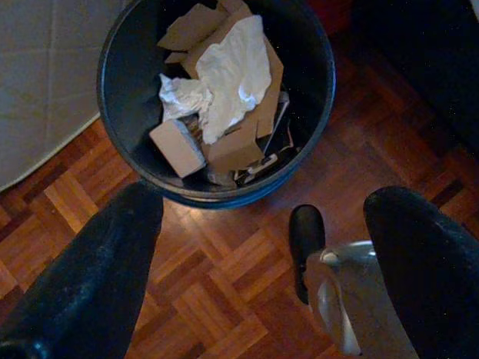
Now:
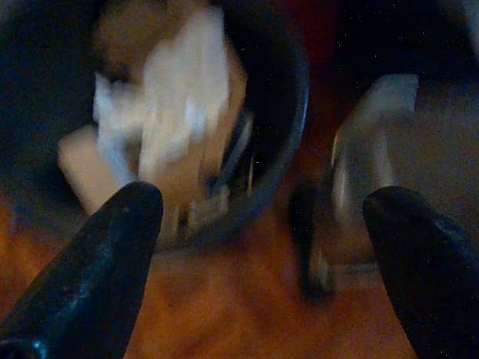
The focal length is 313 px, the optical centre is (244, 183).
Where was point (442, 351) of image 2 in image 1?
on the gripper
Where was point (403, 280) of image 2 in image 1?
on the gripper
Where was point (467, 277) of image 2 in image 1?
on the gripper
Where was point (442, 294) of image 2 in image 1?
on the gripper
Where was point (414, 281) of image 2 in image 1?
on the gripper
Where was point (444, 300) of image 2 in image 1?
on the gripper
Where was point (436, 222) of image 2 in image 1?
on the gripper
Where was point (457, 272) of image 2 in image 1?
on the gripper
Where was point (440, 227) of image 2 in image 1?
on the gripper
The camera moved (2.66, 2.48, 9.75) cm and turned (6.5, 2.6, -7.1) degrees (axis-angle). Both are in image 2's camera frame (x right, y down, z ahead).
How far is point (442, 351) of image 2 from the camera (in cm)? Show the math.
In image 1: it moves with the camera, so can't triangulate
Depth ≈ 6.8 cm
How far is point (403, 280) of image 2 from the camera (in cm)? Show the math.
In image 1: it moves with the camera, so can't triangulate
Depth ≈ 8.1 cm
